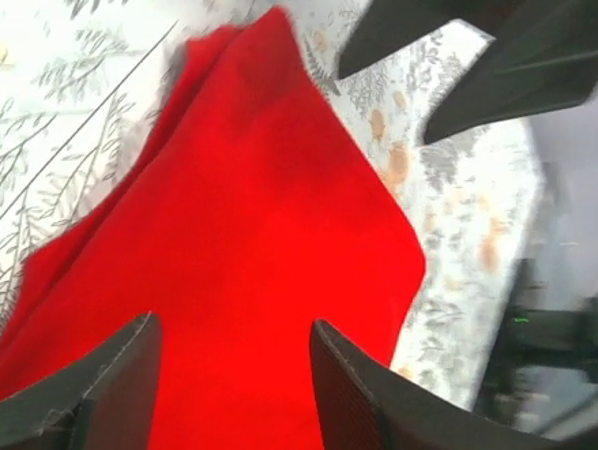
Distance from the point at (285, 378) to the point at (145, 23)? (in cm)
approx 17.9 centimeters
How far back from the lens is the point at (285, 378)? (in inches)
The camera is 10.3 inches from the point at (285, 378).
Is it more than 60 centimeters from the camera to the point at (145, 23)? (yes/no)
no
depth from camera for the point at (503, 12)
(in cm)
That's 27.0 centimeters.
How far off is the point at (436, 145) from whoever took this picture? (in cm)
48.8 centimeters from the camera.
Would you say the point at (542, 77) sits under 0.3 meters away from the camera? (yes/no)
yes
